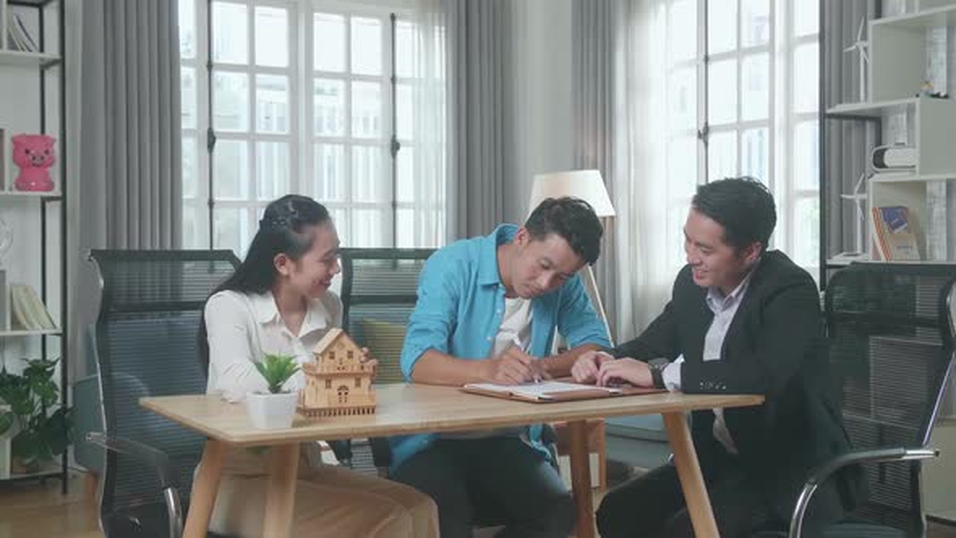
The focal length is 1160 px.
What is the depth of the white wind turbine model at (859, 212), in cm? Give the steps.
Edges: (861, 173), (857, 256)
Physical size ≈ 34.8 cm
Apparent size = √((861 − 857)² + (256 − 173)²) = 83 px
Depth = focal length × physical size ÷ apparent size = 1160 × 34.8 ÷ 83 = 486.4 cm
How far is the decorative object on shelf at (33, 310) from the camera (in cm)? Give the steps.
Edges: (13, 283), (38, 330)
Physical size ≈ 23.2 cm
Apparent size = √((38 − 13)² + (330 − 283)²) = 53 px
Depth = focal length × physical size ÷ apparent size = 1160 × 23.2 ÷ 53 = 507.8 cm
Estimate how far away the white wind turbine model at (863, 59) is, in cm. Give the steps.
Edges: (861, 19), (860, 101)
Physical size ≈ 34.2 cm
Apparent size = √((861 − 860)² + (101 − 19)²) = 82 px
Depth = focal length × physical size ÷ apparent size = 1160 × 34.2 ÷ 82 = 483.8 cm
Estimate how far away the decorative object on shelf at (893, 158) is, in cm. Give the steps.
Edges: (870, 157), (916, 156)
Physical size ≈ 17.5 cm
Apparent size = √((916 − 870)² + (157 − 156)²) = 46 px
Depth = focal length × physical size ÷ apparent size = 1160 × 17.5 ÷ 46 = 441.3 cm
